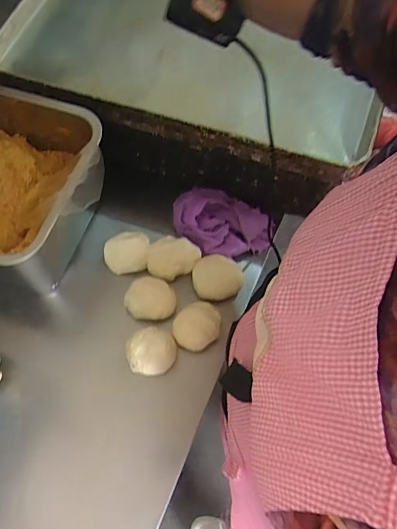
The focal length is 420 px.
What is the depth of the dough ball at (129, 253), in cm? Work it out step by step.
Edge pixels: (103, 253), (147, 253)
Physical span ~ 7.0 cm
Span in the image = 147 - 103 = 44 px
Distance = focal length * physical span / span in the image = 420 * 7.0 / 44 = 66.8 cm
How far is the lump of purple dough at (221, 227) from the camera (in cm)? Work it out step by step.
Edge pixels: (172, 216), (269, 230)
Physical span ~ 15.4 cm
Span in the image = sqrt((269 - 172)**2 + (230 - 216)**2) = 98 px
Distance = focal length * physical span / span in the image = 420 * 15.4 / 98 = 66.0 cm
